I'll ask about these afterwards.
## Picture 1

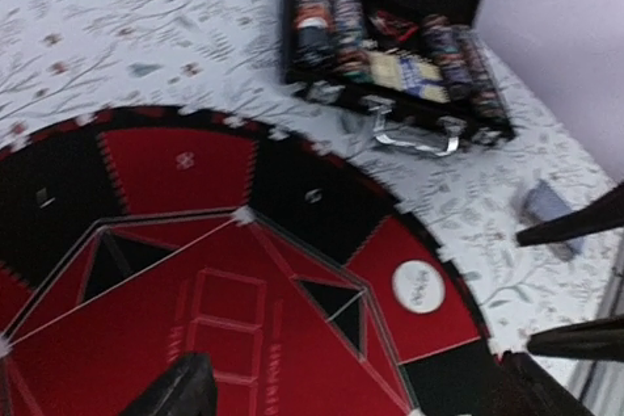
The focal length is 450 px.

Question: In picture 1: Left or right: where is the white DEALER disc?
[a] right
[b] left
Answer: a

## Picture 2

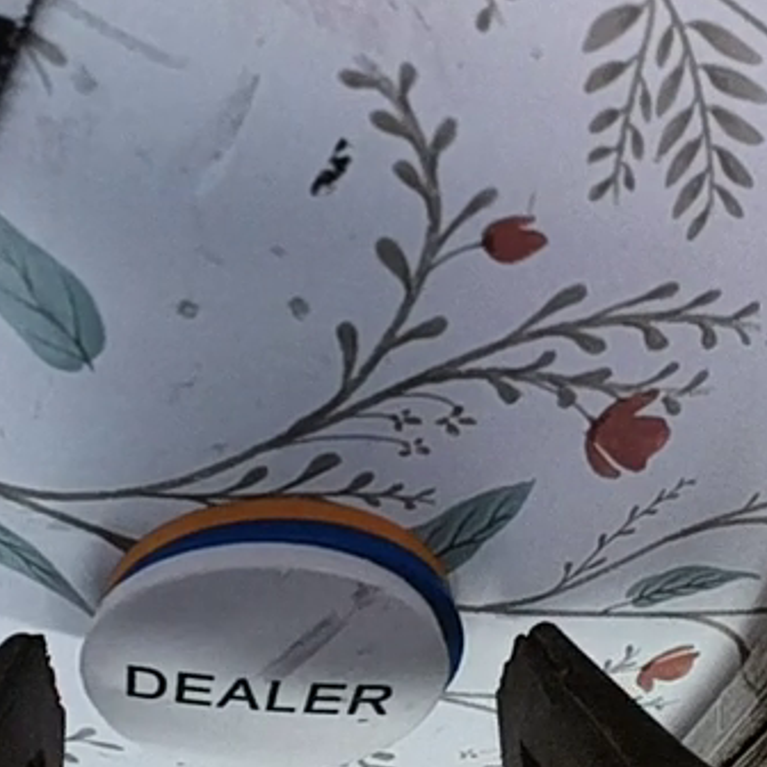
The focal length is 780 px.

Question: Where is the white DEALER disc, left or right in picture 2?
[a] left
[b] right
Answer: a

